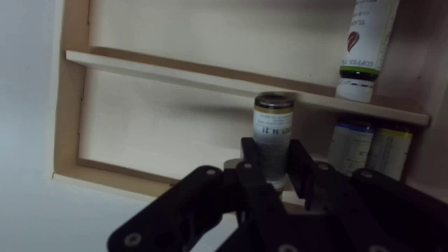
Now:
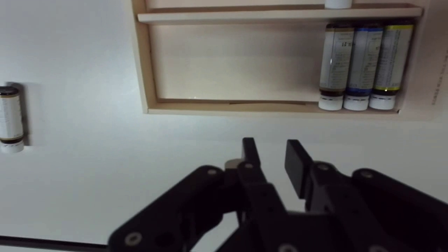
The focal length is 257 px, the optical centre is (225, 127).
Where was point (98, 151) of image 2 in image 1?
out of view
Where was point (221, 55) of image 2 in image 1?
hidden
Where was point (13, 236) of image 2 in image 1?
out of view
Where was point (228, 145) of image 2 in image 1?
out of view
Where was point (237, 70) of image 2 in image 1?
hidden
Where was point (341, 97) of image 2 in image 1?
hidden
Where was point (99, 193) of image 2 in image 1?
out of view
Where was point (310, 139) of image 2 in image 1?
out of view
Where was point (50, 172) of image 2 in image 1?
out of view
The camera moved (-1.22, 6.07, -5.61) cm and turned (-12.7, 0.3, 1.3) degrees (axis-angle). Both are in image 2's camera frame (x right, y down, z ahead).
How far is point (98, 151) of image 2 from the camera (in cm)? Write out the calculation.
Same point in image 1: out of view, so can't triangulate
Depth ≈ 32.1 cm
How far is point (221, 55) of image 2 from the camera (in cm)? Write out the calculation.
Same point in image 1: hidden, so can't triangulate
Depth ≈ 26.1 cm
